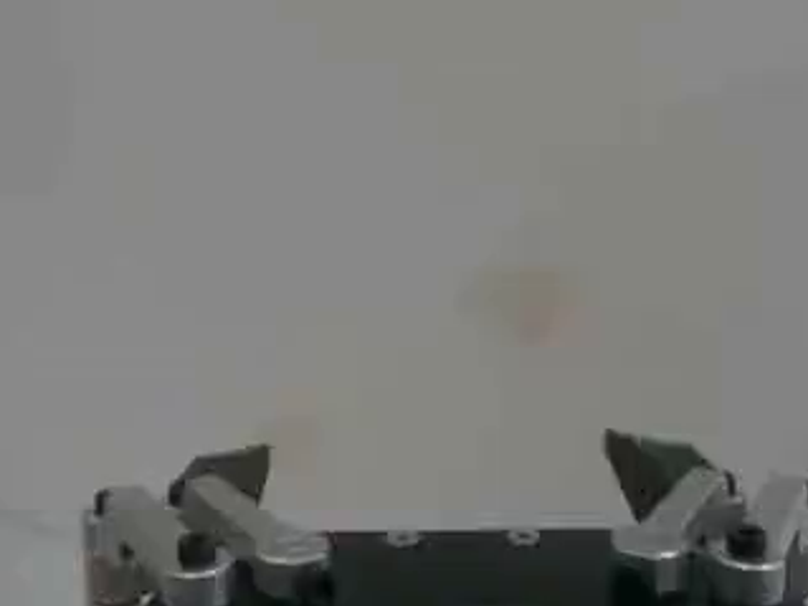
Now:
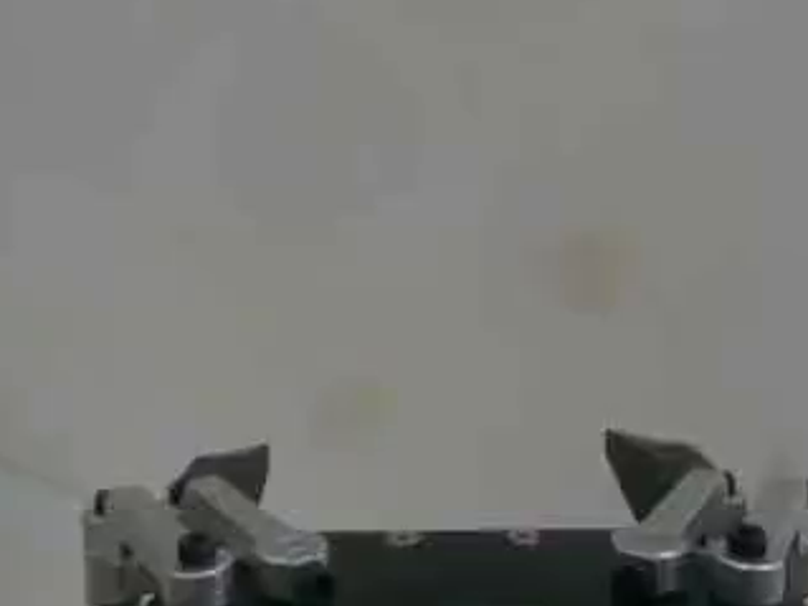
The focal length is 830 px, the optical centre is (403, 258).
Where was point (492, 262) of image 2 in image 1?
[430, 292]
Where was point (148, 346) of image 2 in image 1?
[82, 373]
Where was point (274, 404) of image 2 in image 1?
[209, 433]
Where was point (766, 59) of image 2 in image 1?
[705, 92]
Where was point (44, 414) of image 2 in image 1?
out of view
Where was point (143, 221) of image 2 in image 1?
[78, 247]
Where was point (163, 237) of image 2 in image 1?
[98, 262]
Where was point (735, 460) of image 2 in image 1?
hidden
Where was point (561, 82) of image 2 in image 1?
[499, 112]
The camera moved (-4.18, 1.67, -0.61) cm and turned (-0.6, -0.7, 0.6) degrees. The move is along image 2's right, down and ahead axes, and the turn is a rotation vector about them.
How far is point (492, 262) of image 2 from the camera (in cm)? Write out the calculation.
Same point in image 1: (430, 292)
Lens distortion: small
Without the rotation = (430, 292) rotated by (0.6, 0.7, -0.6) degrees = (440, 283)
Disparity in x = 440 - 492 = -52 px
Pixels from centre = 440 - 403 = 37 px
Depth = (focal length * move right - pixels from centre * move ahead) / disparity = (830 * (-4.18) - 37 * (-0.61)) / (-52) = (-3469.4 - (-22.57)) / (-52) = -3446.83 / (-52) = 66.3 cm
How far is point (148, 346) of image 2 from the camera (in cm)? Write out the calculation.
Same point in image 1: (82, 373)
Lens distortion: small
Without the rotation = (82, 373) rotated by (0.6, 0.7, -0.6) degrees = (95, 367)
Disparity in x = 95 - 148 = -53 px
Pixels from centre = 95 - 403 = -308 px
Depth = (focal length * move right - pixels from centre * move ahead) / disparity = (830 * (-4.18) - (-308) * (-0.61)) / (-53) = (-3469.4 - 187.88) / (-53) = -3657.28 / (-53) = 69.0 cm
